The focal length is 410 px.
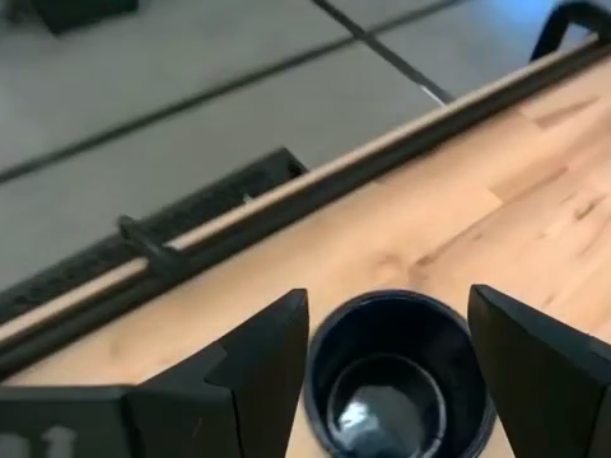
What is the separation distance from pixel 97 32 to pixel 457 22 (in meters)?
1.88

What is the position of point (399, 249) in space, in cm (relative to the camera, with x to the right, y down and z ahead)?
(8.3, 1.9, 35.9)

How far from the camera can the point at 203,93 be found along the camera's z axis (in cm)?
190.2

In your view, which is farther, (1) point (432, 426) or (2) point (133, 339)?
(2) point (133, 339)

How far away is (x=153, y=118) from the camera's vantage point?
72.55 inches

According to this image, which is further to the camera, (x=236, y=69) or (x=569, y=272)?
(x=236, y=69)

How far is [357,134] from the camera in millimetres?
1654

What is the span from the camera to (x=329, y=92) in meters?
1.82

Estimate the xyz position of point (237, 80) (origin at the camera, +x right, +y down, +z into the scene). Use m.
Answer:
(-0.305, -0.678, 1.929)

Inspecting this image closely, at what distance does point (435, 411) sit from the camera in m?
0.28

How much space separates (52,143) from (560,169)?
195.9 centimetres

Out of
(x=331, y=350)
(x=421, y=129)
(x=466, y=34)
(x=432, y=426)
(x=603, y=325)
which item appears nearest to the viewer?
(x=331, y=350)

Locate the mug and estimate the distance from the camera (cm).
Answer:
(396,375), 29.2 cm

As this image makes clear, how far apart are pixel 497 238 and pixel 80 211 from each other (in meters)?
1.59

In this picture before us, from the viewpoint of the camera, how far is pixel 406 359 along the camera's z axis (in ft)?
0.94

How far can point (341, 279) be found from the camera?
347 mm

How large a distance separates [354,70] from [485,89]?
5.063ft

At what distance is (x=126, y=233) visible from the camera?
1.150 ft
